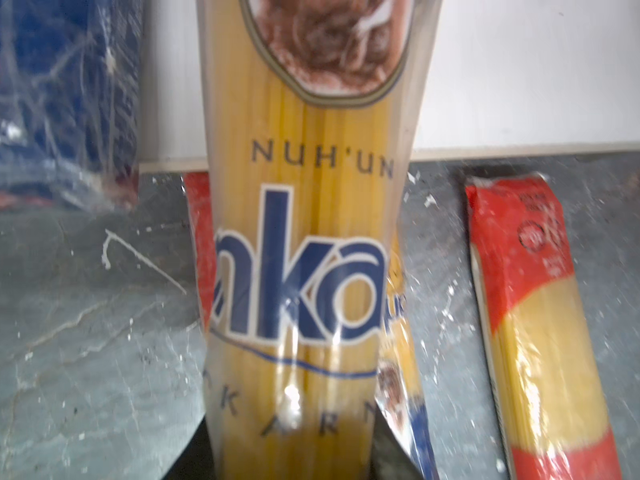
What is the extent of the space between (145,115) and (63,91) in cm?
4.8

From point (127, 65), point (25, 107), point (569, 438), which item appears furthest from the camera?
point (569, 438)

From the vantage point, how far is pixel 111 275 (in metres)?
0.175

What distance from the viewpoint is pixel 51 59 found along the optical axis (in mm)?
82

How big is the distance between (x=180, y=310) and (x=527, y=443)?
10.42 inches

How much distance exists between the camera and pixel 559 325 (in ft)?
0.718

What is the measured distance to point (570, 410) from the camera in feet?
0.706

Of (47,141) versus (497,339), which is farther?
(497,339)

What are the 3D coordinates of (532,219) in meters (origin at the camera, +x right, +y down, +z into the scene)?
(0.160, -0.015, 0.220)

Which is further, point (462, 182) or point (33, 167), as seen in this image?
point (462, 182)

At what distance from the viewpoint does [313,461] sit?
0.052 metres

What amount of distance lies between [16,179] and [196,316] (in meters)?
0.126

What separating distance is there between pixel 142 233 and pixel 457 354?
0.260 m

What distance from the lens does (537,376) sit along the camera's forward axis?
214 mm

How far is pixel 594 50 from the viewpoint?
212 mm

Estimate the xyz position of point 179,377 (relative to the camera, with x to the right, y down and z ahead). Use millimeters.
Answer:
(-98, 88, 180)

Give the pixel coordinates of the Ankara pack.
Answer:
[297, 291]

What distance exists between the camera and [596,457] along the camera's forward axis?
0.217 metres
